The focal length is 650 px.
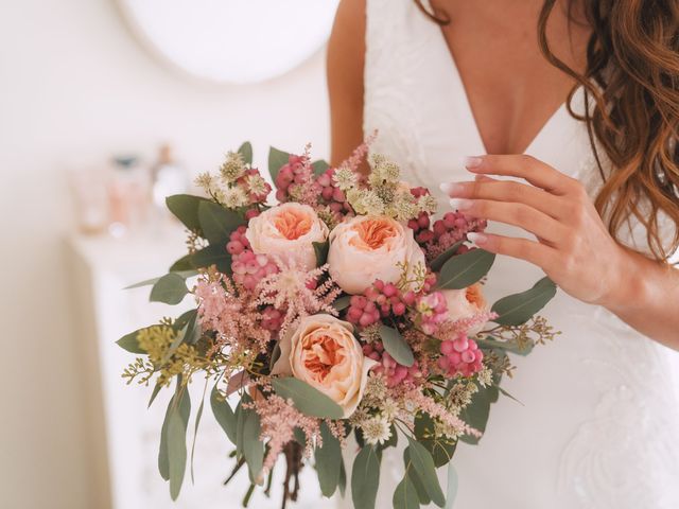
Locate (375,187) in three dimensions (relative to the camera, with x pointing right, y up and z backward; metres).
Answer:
(0.04, 0.07, -0.65)

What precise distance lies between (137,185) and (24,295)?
382 mm

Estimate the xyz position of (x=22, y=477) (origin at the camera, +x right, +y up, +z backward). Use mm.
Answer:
(-809, -571, -1648)

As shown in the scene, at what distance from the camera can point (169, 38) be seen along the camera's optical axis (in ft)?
5.14

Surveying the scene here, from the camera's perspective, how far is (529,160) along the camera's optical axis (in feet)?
2.07

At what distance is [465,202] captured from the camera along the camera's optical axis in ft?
2.10

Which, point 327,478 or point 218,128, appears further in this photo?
point 218,128

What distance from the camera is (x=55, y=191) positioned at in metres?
1.56

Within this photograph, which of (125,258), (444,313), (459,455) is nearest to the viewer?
(444,313)

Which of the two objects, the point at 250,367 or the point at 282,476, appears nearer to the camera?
the point at 250,367

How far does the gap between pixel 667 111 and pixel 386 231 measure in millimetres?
393

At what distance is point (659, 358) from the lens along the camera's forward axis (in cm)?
85

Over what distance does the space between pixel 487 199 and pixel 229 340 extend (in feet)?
0.94

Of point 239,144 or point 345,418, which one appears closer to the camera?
point 345,418

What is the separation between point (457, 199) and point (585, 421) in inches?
15.4

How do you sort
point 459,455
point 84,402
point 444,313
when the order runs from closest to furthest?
point 444,313 < point 459,455 < point 84,402

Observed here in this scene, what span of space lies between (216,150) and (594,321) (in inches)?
46.1

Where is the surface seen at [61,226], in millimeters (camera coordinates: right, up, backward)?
(-682, 69, -1580)

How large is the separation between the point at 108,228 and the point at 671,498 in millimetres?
1305

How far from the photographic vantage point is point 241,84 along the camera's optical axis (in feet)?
5.59

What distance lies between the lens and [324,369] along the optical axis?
1.88ft

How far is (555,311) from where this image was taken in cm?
85

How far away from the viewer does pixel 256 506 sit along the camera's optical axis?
5.80ft
